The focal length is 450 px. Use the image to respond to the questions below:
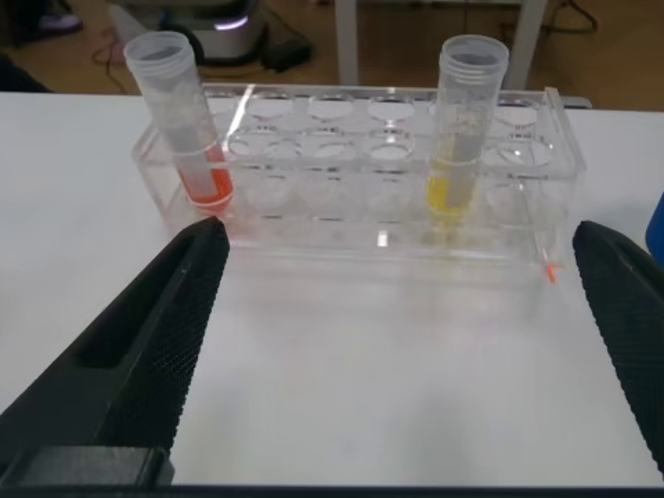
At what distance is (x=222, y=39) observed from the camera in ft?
6.166

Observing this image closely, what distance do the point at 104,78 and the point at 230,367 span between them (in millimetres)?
2110

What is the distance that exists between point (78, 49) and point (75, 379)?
2.551m

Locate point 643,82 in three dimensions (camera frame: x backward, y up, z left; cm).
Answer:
(-169.8, 66.9, -125.0)

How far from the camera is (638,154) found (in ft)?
1.074

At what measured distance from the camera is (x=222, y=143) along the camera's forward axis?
267 mm

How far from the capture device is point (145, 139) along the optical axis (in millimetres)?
256

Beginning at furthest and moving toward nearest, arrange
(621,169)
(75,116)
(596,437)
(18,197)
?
1. (75,116)
2. (18,197)
3. (621,169)
4. (596,437)

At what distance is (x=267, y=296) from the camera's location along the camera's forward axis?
271 millimetres

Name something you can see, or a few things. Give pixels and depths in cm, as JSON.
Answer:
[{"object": "yellow tube", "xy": [461, 132], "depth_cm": 21.7}]

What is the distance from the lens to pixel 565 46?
6.345 ft

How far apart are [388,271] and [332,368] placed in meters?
0.071

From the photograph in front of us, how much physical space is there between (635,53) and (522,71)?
789 mm

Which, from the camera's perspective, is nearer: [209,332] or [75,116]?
[209,332]

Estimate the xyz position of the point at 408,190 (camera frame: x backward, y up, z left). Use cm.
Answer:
(-25.5, 3.4, -4.4)

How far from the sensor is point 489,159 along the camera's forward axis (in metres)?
0.237

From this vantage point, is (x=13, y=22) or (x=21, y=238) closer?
(x=21, y=238)

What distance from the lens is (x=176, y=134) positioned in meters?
0.245
